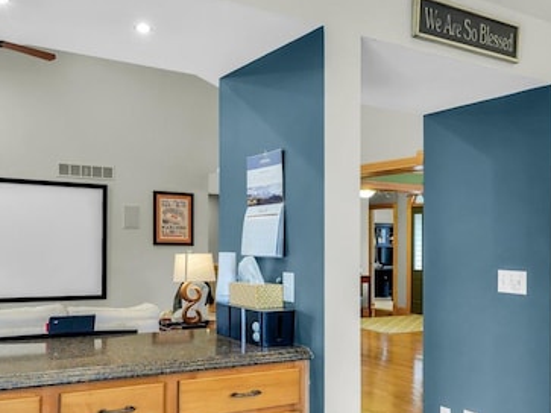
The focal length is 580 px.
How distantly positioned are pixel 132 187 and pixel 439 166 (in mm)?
5429

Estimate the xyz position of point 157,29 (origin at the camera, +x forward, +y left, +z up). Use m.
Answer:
(2.31, 0.46, 0.68)

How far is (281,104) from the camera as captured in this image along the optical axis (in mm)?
2521

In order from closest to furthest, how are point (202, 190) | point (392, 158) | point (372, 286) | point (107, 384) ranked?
point (107, 384)
point (392, 158)
point (202, 190)
point (372, 286)

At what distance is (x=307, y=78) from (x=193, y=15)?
0.50 metres

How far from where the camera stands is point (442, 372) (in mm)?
3430

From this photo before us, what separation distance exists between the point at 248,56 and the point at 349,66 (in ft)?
1.74

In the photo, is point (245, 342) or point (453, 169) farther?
point (453, 169)

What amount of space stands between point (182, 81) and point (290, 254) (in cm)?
676

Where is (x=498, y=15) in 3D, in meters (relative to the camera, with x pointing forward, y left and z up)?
(2.77, -1.02, 0.87)

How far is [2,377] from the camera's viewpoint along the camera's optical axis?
1.66 metres

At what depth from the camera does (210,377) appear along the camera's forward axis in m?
2.01

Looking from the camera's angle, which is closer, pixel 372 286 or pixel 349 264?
pixel 349 264

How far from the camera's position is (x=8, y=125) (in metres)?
7.35

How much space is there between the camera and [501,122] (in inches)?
126

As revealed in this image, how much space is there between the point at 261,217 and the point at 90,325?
3.05 feet

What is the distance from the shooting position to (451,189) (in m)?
3.48

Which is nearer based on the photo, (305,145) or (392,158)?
(305,145)

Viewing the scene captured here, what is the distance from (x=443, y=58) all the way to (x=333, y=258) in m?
1.05

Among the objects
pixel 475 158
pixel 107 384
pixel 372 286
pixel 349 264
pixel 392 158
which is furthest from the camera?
pixel 372 286

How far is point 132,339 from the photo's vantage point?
242 cm

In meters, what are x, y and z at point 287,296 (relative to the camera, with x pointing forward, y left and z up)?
(2.41, -0.05, -0.38)

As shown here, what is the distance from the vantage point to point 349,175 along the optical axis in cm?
231
